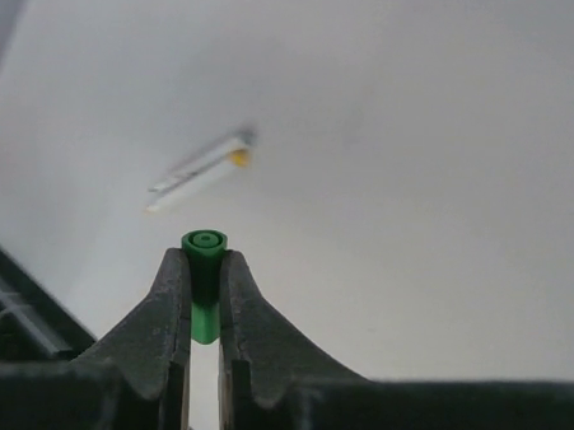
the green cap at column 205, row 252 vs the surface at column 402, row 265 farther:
surface at column 402, row 265
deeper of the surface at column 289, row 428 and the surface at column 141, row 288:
surface at column 141, row 288
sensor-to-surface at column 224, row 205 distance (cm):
45
